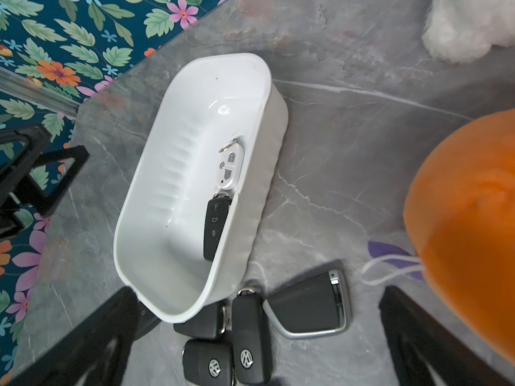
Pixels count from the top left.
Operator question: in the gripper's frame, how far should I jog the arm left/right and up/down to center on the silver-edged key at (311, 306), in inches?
right by 1.9 in, then down by 4.0 in
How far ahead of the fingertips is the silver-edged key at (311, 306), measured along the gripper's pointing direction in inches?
2.7 in
